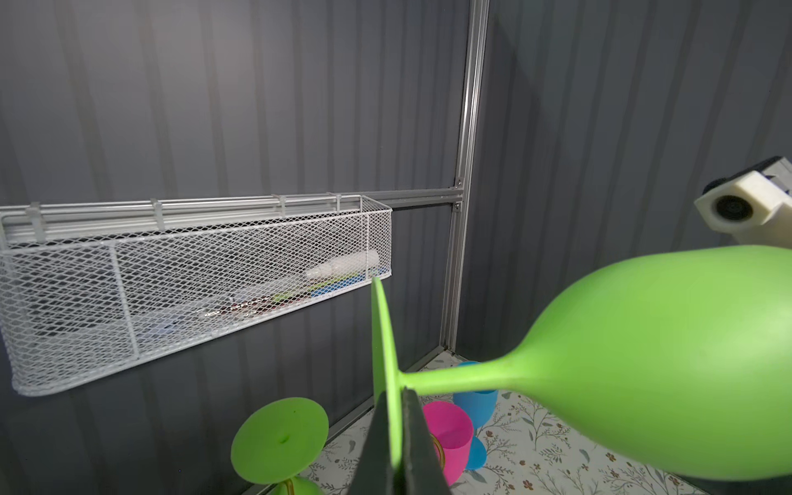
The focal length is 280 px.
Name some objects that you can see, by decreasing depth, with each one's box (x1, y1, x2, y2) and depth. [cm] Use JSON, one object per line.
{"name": "white plastic bottle", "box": [304, 250, 380, 279], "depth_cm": 43.3}
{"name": "white wire mesh basket", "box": [0, 194, 391, 396], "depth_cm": 21.5}

